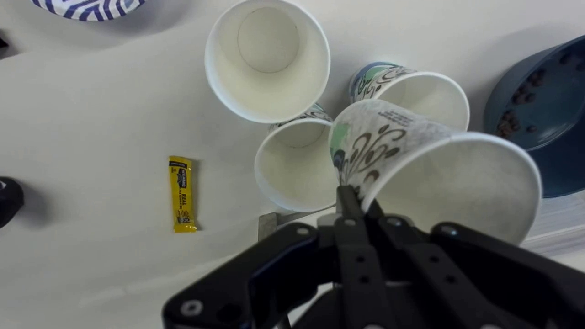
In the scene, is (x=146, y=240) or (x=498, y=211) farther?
(x=146, y=240)

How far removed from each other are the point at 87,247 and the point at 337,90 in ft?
1.237

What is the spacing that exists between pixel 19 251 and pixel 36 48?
275 mm

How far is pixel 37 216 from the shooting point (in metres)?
0.412

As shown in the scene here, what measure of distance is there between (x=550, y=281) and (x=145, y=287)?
0.504 m

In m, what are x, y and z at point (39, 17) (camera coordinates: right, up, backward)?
(-0.235, 0.137, -0.308)

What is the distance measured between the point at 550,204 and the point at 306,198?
301mm

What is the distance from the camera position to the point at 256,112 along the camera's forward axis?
259 mm

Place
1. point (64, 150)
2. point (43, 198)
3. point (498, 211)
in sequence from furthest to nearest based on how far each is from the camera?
1. point (43, 198)
2. point (64, 150)
3. point (498, 211)

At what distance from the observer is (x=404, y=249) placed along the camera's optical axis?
0.342 ft

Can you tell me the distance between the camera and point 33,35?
0.314 m

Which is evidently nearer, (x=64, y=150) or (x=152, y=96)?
(x=152, y=96)

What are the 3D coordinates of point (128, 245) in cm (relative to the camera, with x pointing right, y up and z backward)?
(-22.1, -10.3, -44.3)

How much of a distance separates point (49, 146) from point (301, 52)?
0.293 meters

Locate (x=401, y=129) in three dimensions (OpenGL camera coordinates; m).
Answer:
(0.049, 0.018, -0.156)

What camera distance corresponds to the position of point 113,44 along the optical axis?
322 millimetres

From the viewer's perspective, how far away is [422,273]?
0.092m

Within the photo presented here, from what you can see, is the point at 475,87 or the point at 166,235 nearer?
the point at 475,87

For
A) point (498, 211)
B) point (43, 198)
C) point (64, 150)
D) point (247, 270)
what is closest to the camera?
point (247, 270)

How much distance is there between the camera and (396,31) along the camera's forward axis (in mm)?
334

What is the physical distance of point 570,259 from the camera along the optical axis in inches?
13.63

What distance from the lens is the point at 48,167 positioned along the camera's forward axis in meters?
0.380

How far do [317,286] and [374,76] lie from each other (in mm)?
218
